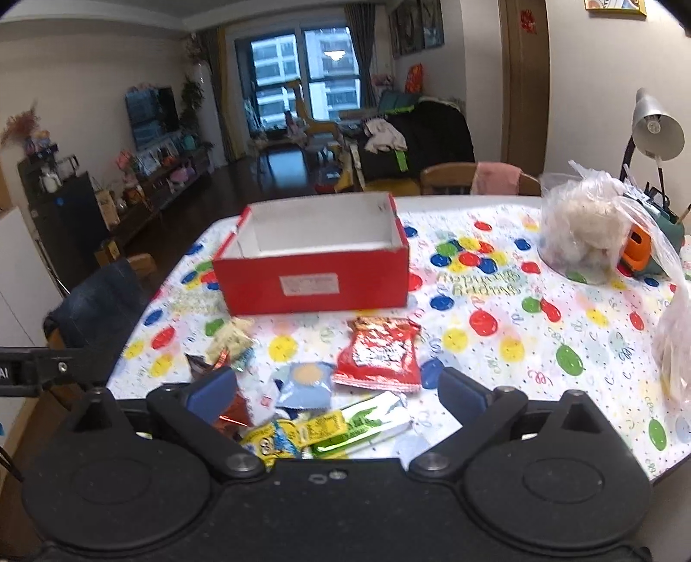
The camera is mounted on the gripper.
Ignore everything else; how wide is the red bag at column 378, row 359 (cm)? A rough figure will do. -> Best guess: 9 centimeters.
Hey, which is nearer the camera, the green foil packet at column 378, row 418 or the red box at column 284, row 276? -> Closer: the green foil packet
